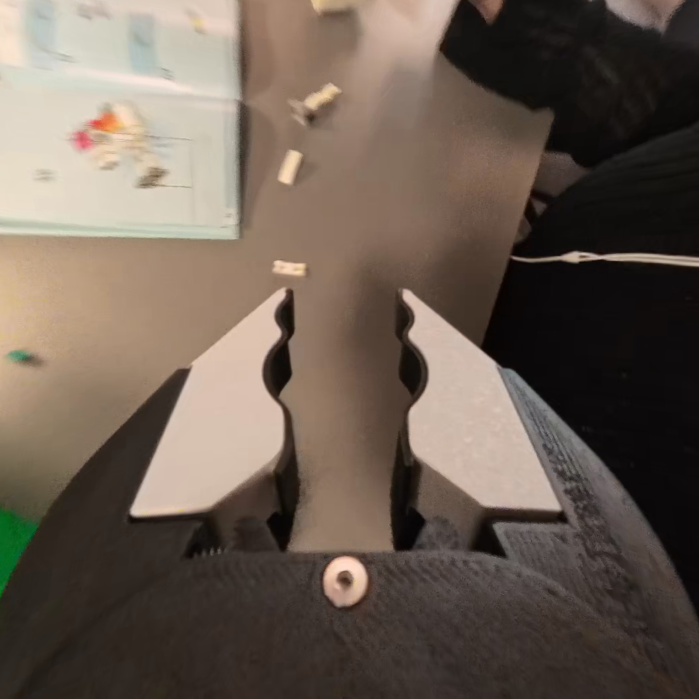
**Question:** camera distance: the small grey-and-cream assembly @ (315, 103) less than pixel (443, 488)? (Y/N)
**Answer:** N.

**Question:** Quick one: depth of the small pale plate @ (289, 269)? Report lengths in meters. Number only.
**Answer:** 0.262

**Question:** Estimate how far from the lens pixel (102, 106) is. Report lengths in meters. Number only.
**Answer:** 0.250

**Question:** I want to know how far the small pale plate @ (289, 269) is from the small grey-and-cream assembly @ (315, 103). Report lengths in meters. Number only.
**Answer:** 0.151

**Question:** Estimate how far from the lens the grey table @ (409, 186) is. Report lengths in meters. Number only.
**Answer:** 0.299

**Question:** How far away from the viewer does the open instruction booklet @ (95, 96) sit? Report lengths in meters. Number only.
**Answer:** 0.253

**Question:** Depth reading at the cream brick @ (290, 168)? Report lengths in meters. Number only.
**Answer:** 0.276

